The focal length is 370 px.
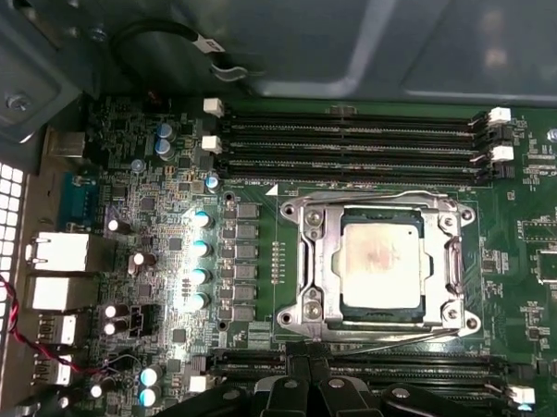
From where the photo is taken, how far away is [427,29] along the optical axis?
147 mm

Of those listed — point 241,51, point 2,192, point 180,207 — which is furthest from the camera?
point 180,207

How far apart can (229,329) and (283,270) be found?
0.040 metres

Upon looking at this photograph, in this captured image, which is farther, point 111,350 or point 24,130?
point 111,350

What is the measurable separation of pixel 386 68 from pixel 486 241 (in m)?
0.104

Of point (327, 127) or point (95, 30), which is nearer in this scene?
point (95, 30)

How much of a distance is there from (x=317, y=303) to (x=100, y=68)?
150 millimetres

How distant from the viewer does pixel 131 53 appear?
168 mm

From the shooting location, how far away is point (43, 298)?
159 mm

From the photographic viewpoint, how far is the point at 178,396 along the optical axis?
0.178 m

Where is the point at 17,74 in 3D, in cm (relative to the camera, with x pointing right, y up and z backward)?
(-9.0, 4.6, -12.7)

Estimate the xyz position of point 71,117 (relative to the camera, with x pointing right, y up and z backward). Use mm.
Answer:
(-107, 47, -191)

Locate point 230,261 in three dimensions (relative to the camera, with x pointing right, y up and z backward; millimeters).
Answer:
(-24, -27, -189)

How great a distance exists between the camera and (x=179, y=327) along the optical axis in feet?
0.603

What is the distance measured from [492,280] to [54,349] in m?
0.218

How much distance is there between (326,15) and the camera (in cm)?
14.7

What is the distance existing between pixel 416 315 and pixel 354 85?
12.3 centimetres

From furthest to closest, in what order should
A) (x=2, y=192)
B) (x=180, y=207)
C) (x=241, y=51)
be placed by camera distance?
1. (x=180, y=207)
2. (x=241, y=51)
3. (x=2, y=192)

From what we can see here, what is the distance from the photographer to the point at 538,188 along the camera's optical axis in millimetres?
195

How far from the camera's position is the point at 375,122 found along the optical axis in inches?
7.74

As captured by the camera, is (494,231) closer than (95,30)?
No

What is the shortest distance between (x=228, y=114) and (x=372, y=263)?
10.6cm

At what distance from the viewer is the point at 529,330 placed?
18.1cm
